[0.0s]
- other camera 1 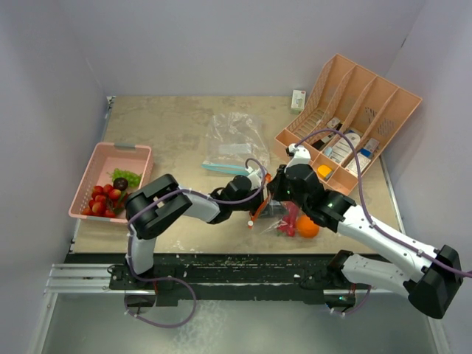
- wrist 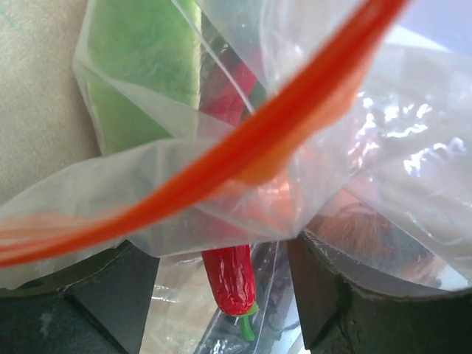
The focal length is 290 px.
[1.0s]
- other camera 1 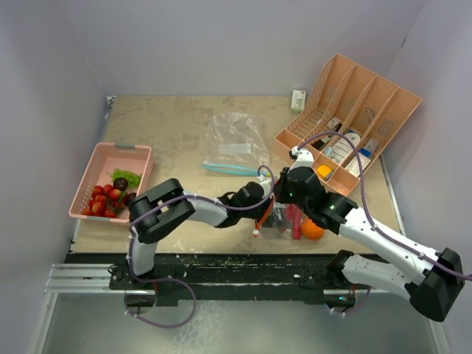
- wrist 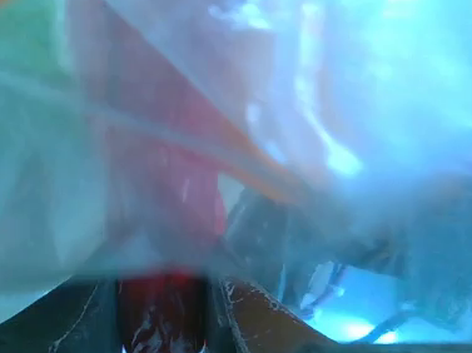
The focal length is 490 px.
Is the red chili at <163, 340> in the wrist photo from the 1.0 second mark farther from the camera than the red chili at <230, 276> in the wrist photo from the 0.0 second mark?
No
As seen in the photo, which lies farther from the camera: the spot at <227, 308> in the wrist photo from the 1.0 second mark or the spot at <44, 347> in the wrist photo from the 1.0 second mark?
The spot at <227, 308> in the wrist photo from the 1.0 second mark
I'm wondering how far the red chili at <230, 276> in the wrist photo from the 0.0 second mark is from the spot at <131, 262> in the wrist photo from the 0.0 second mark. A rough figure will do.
3 in
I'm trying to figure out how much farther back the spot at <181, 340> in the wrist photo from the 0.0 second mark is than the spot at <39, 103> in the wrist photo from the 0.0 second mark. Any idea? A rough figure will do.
4 in
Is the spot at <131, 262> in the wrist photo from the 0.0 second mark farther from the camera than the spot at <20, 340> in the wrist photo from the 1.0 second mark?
Yes
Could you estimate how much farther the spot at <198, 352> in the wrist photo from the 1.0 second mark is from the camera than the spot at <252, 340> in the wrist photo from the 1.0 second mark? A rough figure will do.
2 in
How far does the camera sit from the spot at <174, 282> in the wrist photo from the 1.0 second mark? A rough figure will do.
5 in
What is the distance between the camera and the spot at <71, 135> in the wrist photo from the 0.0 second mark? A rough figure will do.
5 in
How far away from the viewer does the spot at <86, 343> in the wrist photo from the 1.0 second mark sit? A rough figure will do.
3 in
